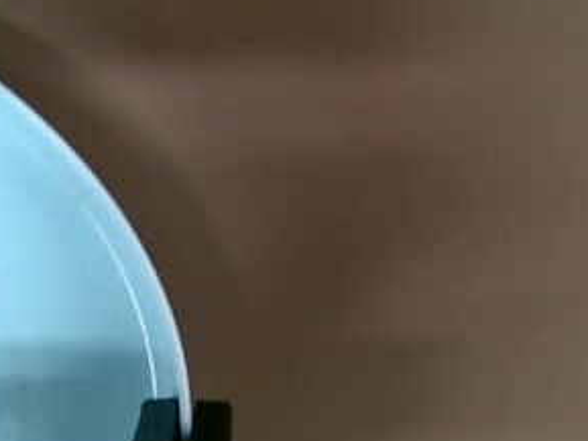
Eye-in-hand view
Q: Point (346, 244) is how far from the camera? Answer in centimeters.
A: 16.8 centimeters
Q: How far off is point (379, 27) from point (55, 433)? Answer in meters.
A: 0.110 meters
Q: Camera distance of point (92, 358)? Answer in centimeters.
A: 16.5 centimeters
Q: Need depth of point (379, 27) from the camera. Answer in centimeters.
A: 14.8 centimeters
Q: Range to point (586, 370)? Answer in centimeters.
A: 18.7 centimeters
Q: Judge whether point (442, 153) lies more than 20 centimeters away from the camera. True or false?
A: false
